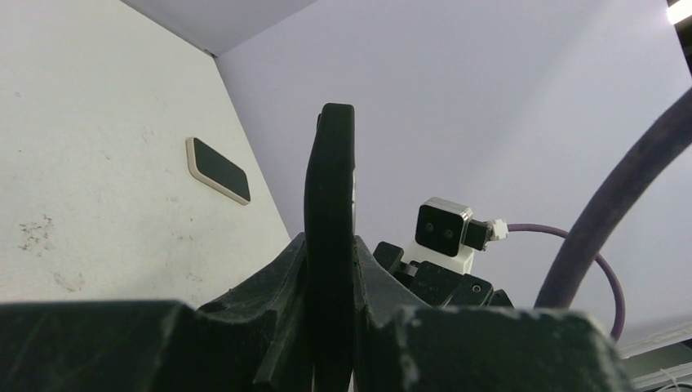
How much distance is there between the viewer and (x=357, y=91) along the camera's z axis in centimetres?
80.8

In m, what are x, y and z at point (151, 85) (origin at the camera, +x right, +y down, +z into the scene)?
(-0.289, -0.172, 0.525)

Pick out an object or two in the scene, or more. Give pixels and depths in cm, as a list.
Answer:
- case (330,180): 8.4 cm

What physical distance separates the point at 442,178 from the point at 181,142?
20.85 inches

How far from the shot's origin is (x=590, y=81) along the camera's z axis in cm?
73.0

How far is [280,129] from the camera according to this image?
839 millimetres

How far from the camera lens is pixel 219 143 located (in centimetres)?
65.5

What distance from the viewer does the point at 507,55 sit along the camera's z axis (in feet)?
2.470

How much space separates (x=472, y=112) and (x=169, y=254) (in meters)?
0.653

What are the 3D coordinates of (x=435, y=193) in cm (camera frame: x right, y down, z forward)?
(20.3, -1.6, 78.6)

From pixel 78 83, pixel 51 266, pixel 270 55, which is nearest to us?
pixel 51 266

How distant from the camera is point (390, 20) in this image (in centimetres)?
79.0

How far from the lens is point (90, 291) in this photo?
12.06 inches

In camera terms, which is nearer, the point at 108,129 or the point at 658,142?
the point at 658,142

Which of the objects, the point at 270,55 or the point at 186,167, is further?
the point at 270,55

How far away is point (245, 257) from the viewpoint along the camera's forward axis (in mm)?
576

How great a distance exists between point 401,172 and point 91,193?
59.1cm

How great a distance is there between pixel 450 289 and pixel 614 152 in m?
0.685
